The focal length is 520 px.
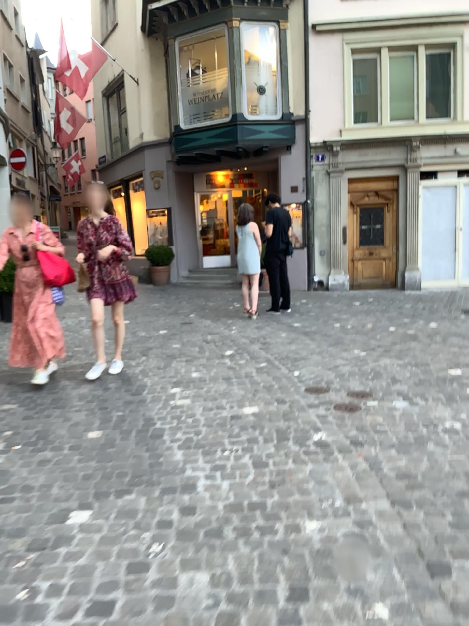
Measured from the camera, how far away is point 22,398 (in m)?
4.08

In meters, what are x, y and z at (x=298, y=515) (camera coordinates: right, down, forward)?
(0.29, 0.94, 2.35)

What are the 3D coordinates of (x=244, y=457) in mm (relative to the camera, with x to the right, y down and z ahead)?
(62, 865, 3000)

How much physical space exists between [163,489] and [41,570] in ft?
2.45

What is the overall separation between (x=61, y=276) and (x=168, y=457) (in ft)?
7.55

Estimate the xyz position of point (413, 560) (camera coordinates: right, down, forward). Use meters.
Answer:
(0.69, 0.97, 2.01)

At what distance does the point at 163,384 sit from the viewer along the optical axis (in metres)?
4.47

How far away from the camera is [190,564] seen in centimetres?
200

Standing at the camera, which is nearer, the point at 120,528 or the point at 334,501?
the point at 120,528

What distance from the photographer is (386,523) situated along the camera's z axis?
2260 mm

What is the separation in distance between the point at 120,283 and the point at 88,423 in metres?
1.57

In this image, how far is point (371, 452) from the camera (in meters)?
2.99

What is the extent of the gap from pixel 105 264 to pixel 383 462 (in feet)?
9.92

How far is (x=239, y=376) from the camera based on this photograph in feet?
15.1

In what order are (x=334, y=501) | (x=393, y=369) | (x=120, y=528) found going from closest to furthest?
(x=120, y=528) → (x=334, y=501) → (x=393, y=369)

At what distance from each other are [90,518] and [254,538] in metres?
0.76

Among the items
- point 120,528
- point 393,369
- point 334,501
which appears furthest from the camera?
point 393,369

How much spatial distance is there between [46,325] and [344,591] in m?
3.47

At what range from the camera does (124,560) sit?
205cm

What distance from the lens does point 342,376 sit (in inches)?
175

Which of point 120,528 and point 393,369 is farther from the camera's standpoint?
point 393,369

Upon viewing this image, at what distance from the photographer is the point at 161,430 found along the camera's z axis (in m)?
3.43
